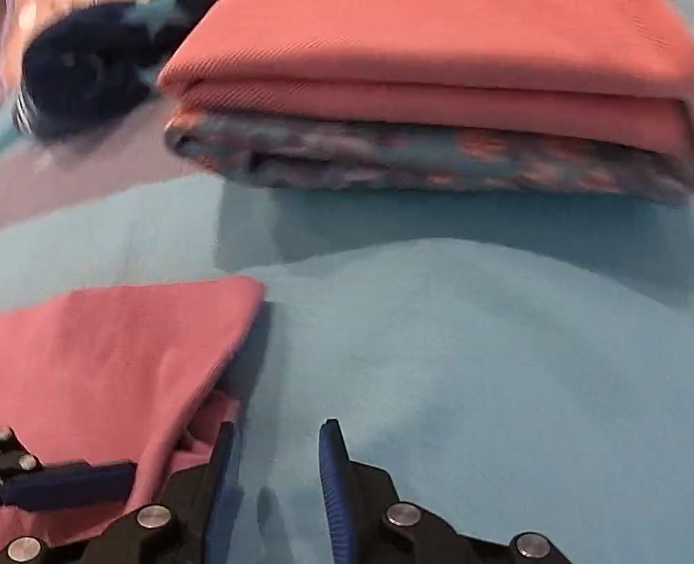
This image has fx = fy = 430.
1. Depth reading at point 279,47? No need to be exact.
0.12 metres
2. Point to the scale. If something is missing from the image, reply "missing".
missing
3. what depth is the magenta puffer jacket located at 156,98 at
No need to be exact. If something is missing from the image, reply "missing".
missing
